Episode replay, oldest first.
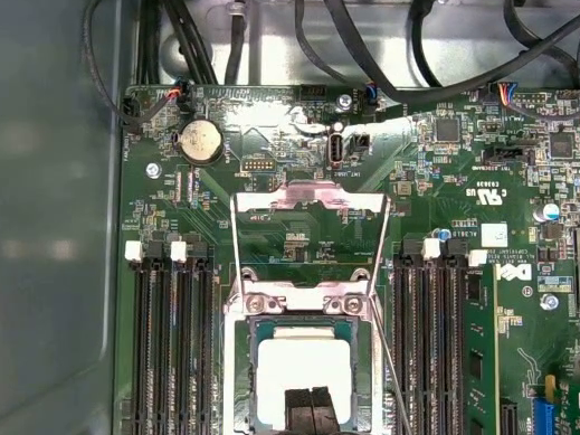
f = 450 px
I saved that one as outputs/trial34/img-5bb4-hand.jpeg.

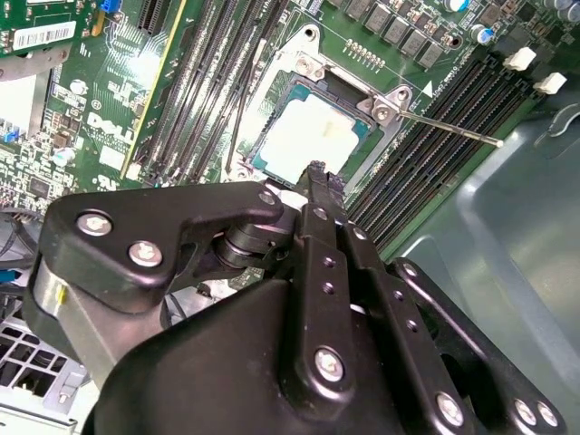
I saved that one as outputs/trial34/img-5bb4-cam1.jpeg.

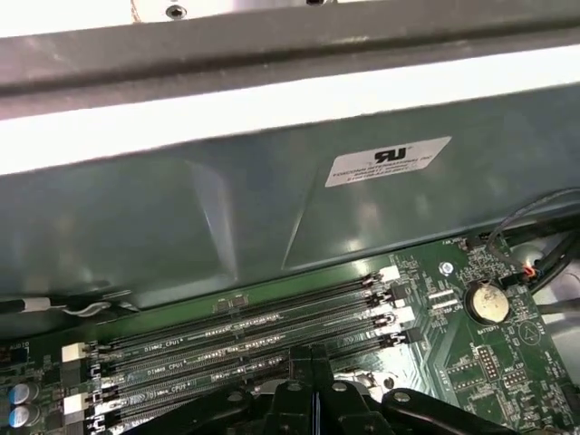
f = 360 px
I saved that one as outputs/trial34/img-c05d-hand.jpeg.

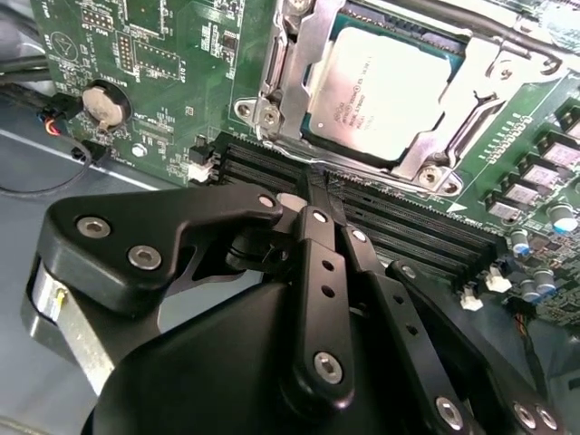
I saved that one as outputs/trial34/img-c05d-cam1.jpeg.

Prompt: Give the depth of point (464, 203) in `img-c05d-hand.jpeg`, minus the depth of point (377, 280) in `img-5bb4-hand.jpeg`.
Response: -6.9 centimetres

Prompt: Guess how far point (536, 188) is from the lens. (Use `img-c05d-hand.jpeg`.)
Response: 15.3 centimetres

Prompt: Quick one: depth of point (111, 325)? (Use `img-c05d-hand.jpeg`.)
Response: 17.1 centimetres

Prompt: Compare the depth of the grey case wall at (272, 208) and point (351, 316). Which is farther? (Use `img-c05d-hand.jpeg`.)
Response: Point (351, 316)

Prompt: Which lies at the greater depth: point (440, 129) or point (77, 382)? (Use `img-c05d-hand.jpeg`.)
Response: Point (77, 382)

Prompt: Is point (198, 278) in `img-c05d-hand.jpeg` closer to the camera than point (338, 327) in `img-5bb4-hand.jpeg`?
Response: Yes

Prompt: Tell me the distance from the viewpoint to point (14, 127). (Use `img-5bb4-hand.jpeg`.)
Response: 13.5 centimetres

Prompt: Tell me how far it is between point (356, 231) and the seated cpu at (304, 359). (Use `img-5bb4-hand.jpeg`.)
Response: 6.6 centimetres

